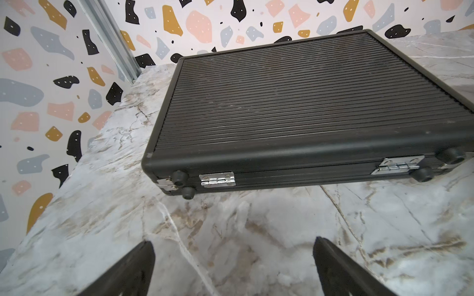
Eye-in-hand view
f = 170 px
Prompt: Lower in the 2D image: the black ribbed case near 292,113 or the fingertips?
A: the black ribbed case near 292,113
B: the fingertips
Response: B

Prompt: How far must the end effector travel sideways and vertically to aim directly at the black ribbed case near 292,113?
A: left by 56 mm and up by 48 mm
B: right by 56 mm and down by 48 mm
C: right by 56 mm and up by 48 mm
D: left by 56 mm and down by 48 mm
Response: C

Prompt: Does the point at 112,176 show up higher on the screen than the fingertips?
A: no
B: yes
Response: B

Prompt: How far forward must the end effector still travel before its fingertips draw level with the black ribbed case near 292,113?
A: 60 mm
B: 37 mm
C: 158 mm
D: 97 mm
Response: D

